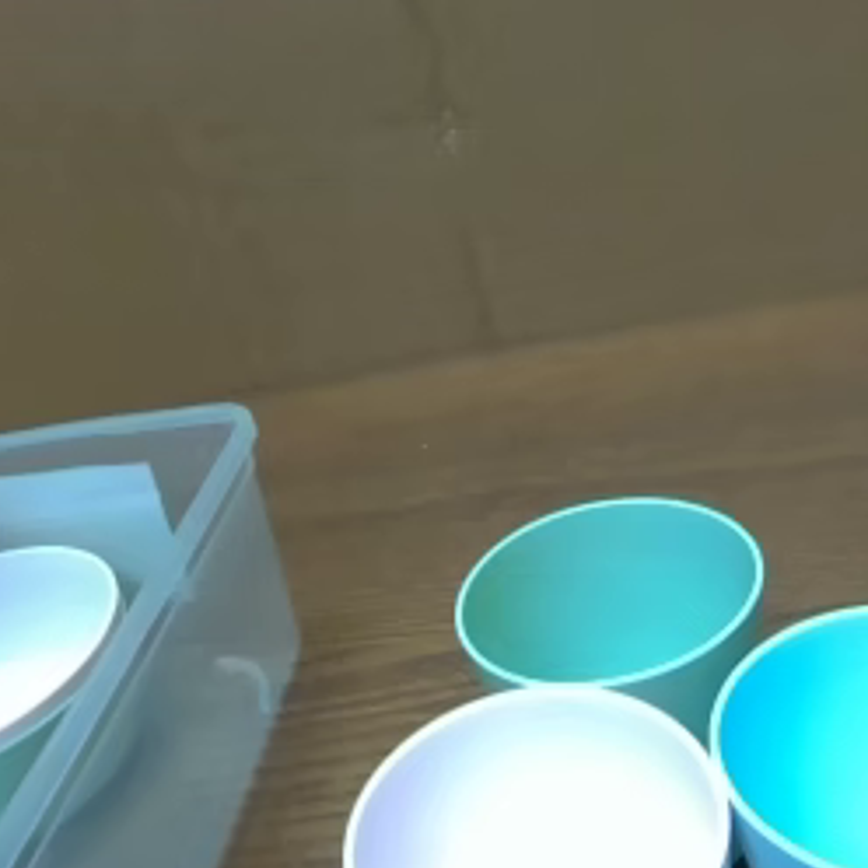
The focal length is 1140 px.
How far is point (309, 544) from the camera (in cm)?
51.1
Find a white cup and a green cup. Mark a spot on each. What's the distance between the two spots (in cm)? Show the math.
White cup: at (544, 817), depth: about 23.7 cm
Green cup: at (614, 593), depth: about 32.6 cm
Offset across the image: about 4.5 cm
Depth offset = 32.6 - 23.7 = 8.9 cm
Distance = sqrt(offset across the image^2 + depth offset^2) = sqrt(4.5^2 + 8.9^2) = 10.0 cm
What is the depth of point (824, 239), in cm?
58.2
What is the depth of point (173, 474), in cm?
42.6
